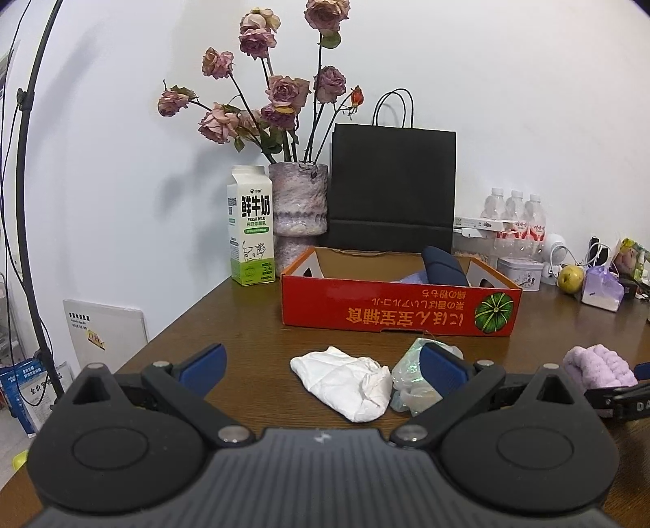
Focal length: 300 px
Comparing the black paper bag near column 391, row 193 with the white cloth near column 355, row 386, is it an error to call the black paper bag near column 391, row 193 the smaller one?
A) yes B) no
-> A) yes
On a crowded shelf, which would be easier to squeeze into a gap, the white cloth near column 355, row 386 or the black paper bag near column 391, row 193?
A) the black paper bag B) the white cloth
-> B) the white cloth
